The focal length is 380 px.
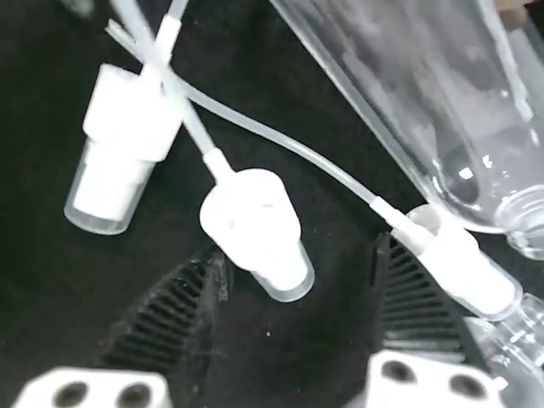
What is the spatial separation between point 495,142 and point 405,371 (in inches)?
3.44

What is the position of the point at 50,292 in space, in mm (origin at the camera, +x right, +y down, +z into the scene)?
(-72, 31, 128)

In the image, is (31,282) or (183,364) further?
(31,282)

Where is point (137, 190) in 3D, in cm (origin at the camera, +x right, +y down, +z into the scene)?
(-3.6, -0.2, 10.8)

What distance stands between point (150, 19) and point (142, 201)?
2.11 inches

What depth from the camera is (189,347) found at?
9.0 centimetres

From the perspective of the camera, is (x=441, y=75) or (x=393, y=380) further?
(x=441, y=75)

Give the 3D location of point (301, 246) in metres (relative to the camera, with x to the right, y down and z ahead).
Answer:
(0.012, 0.016, 0.130)

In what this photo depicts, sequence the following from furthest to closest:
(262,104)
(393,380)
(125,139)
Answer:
(262,104) → (125,139) → (393,380)

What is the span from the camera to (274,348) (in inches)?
5.55

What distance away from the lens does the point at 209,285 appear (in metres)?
0.111

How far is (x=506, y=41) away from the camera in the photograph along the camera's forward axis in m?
0.120

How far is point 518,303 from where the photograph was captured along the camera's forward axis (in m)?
0.126

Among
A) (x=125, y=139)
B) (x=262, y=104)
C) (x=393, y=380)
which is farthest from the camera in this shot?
(x=262, y=104)

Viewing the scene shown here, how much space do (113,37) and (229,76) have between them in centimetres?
3.4

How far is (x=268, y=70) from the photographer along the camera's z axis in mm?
116

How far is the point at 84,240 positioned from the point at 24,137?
0.036 m

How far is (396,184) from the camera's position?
5.05 inches

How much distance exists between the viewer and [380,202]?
122 mm

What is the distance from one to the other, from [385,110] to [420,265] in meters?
0.050

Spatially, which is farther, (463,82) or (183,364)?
(463,82)

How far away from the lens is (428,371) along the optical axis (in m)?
0.074

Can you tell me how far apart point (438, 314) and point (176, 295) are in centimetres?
6.5
